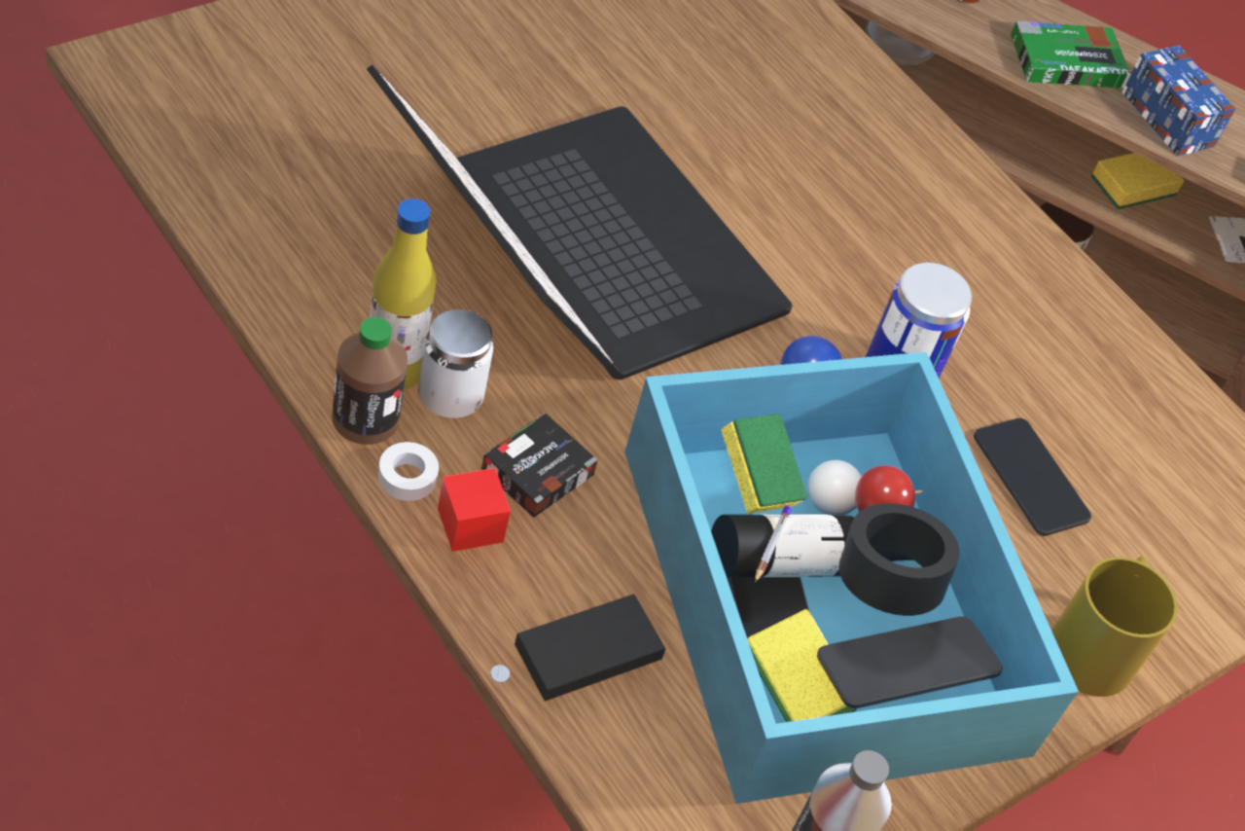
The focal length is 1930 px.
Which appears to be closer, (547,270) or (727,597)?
(727,597)

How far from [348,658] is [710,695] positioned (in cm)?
101.5

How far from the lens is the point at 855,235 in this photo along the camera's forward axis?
87.39 inches

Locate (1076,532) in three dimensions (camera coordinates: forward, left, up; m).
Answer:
(2.000, -0.471, -0.122)

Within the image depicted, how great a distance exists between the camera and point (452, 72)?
2273 millimetres

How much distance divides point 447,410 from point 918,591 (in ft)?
1.652

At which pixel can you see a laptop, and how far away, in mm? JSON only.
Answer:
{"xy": [611, 237], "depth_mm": 2132}

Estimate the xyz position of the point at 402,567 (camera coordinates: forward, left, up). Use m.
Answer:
(1.833, 0.209, -0.145)

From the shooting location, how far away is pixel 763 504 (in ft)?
5.920

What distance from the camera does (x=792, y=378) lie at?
1912mm

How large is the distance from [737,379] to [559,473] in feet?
0.648

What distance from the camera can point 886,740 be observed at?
1.706m

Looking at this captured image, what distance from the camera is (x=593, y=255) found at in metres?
2.110

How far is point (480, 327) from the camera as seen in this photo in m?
1.899

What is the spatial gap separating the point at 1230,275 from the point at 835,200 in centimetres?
69.1

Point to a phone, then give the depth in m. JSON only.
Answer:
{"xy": [1032, 477], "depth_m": 2.026}

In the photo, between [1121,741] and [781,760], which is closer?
[781,760]

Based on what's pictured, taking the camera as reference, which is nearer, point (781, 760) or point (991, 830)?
point (781, 760)

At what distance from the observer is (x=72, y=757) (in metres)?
2.509
